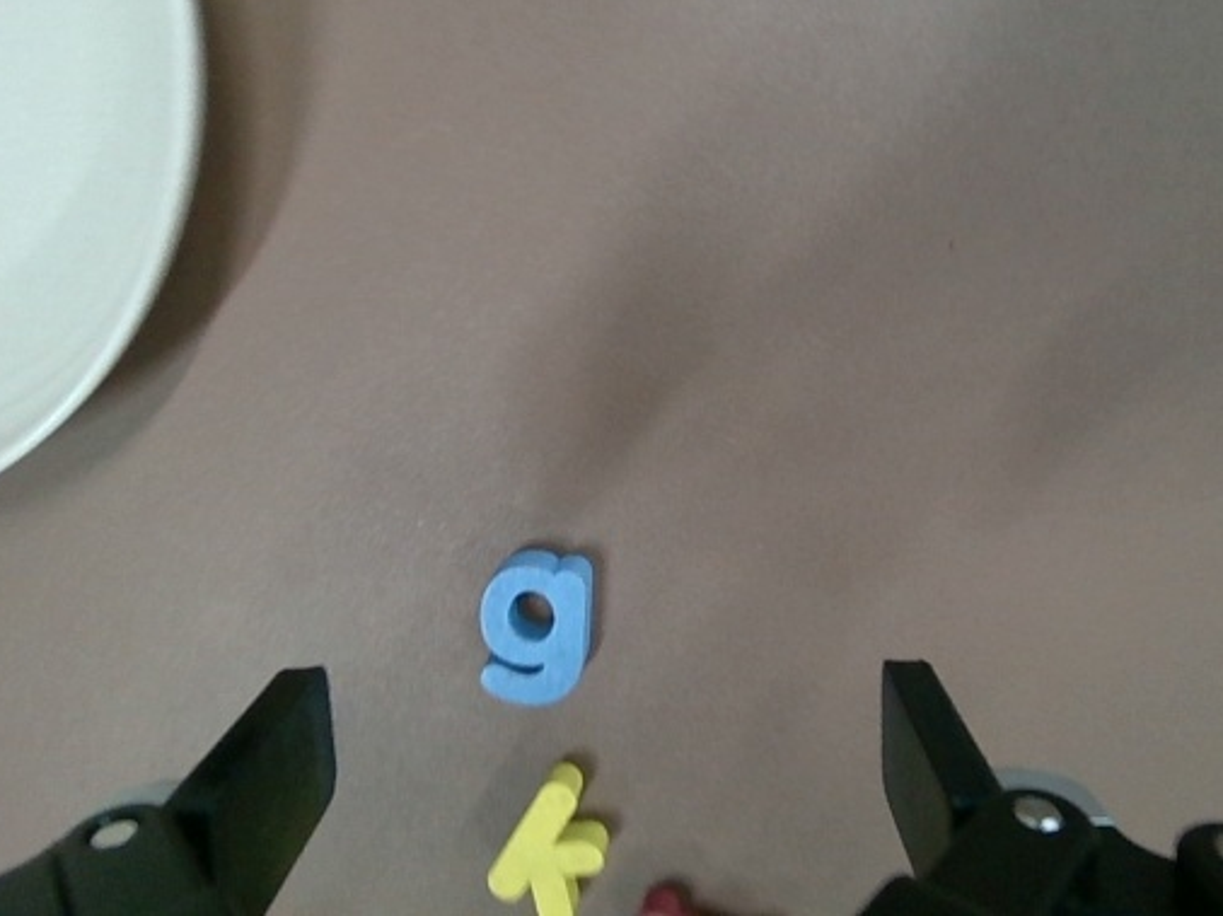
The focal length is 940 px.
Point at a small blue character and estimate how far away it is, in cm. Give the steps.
Location: (535, 607)
Edges: (537, 552), (537, 704)
Size in pixels = 704 − 552 = 152 px
Actual size ≈ 3.4 cm
Distance from the camera = focal length × actual size ÷ size in pixels = 940 × 3.4 ÷ 152 = 21.0 cm
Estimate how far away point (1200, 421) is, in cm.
18.9
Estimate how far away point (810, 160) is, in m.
0.189
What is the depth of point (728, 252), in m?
0.193
